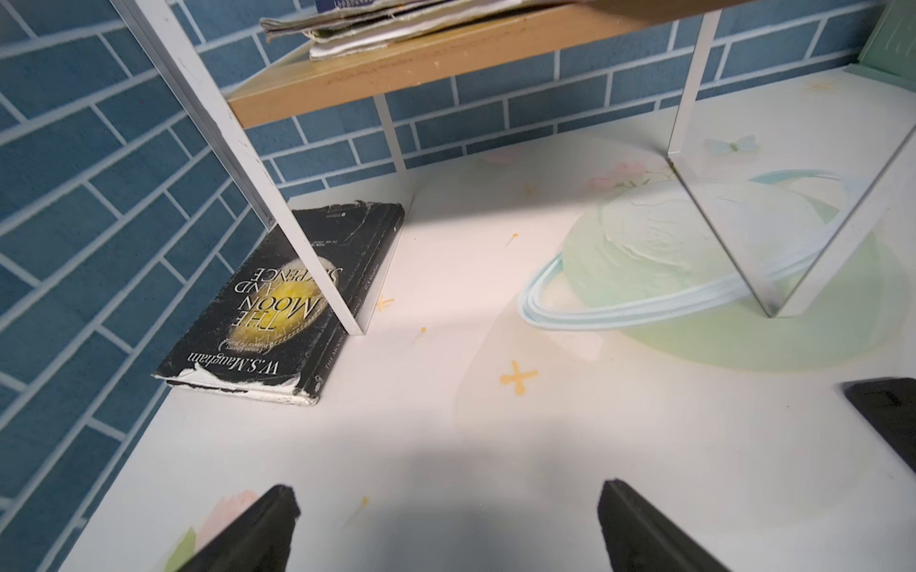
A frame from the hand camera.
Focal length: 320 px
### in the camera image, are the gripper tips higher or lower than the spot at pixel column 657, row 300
lower

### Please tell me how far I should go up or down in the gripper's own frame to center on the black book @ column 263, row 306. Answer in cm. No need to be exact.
4 down

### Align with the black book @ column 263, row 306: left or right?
left

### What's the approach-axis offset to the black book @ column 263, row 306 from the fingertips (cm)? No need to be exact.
19

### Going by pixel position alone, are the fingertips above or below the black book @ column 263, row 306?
below

